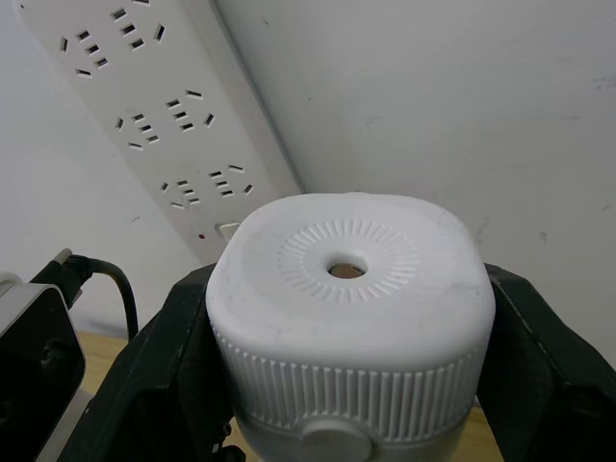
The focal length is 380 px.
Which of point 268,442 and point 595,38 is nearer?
point 268,442

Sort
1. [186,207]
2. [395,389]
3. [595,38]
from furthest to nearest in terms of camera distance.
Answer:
[186,207]
[595,38]
[395,389]

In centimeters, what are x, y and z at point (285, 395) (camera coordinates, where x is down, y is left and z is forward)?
(2.8, 0.4, 6.2)

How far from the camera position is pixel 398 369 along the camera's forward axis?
5.8 cm

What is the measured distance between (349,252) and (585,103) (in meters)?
0.135

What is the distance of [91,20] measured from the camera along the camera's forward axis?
0.516ft

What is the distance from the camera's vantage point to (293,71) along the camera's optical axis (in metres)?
0.186

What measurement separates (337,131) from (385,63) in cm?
4.3

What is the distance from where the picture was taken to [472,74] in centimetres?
15.9

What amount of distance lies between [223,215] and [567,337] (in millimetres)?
187

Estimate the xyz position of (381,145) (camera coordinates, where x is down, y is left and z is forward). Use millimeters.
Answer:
(-43, -38, 195)

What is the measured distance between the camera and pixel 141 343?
62 millimetres

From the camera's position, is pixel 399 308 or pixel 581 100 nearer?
pixel 399 308

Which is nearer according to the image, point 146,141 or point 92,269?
point 92,269

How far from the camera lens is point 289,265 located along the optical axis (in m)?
0.076

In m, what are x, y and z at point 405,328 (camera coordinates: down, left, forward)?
(0.016, -0.016, 0.061)

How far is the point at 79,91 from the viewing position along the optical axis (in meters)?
0.183

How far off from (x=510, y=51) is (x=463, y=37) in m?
0.019

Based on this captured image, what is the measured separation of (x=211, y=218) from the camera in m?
0.226

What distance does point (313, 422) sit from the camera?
0.063 metres

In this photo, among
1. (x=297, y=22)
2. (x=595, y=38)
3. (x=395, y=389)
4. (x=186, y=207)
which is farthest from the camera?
(x=186, y=207)

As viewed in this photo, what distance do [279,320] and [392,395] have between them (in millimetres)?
22

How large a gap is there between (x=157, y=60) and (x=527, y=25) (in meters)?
0.152
